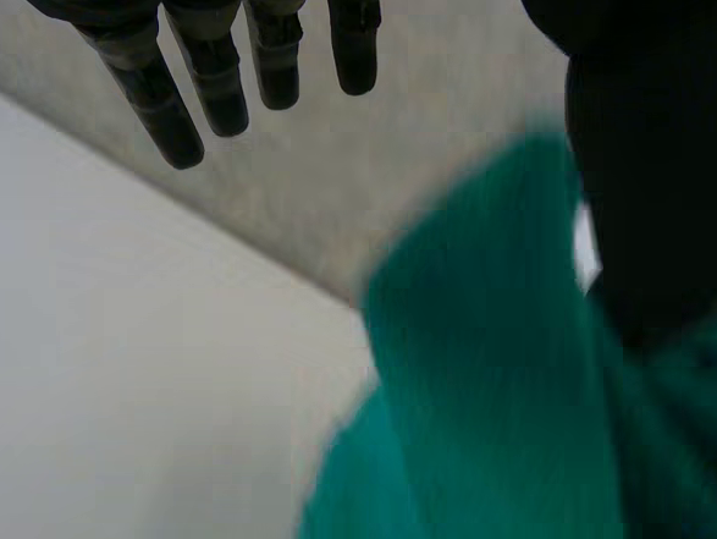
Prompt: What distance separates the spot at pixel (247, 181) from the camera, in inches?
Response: It's roughly 21.6in from the lens.

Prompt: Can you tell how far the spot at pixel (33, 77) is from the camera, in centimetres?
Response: Roughly 50.1cm.

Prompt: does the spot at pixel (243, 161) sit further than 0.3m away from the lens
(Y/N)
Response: Y

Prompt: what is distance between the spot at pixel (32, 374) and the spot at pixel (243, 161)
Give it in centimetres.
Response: The distance is about 30.0cm.

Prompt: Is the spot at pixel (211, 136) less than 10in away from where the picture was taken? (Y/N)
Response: N

